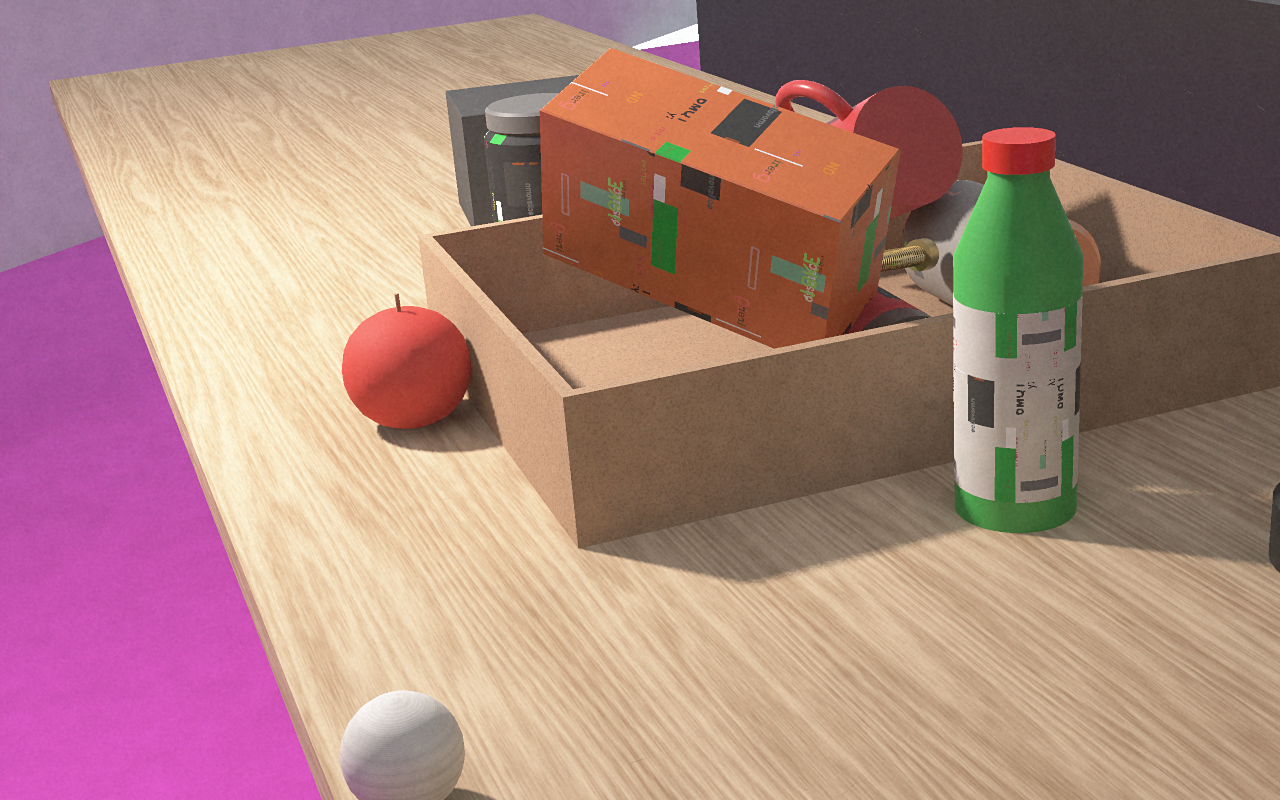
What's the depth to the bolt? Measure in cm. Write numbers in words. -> ninety-two centimetres
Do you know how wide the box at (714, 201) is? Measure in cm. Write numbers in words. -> eleven centimetres
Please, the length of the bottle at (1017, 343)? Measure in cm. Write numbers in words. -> eighteen centimetres
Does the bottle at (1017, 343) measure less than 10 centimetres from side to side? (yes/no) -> yes
